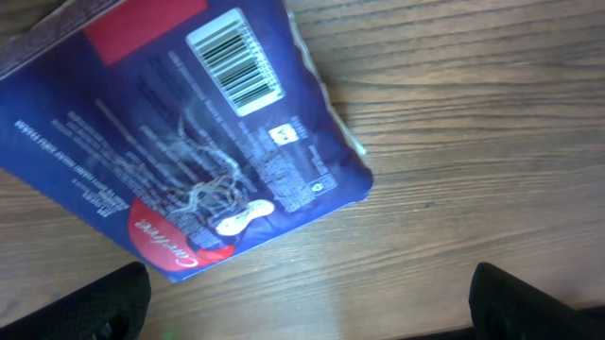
<question>Ranked by vertical place in the image, with rank 1 nearest the top edge, which of the barcode or the glossy crinkled plastic packet @ (x=173, y=130) has the lower-numbered rank?</question>
<answer>The barcode.</answer>
<question>Suppose you tipped the photo onto its side so its top edge faced right. Which of the glossy crinkled plastic packet @ (x=173, y=130) or the barcode would sit nearer the left edge?</question>
<answer>The glossy crinkled plastic packet.</answer>
<question>If you had to point to where the glossy crinkled plastic packet @ (x=173, y=130) is, would you point left or right of centre?</question>
<answer>Left.</answer>
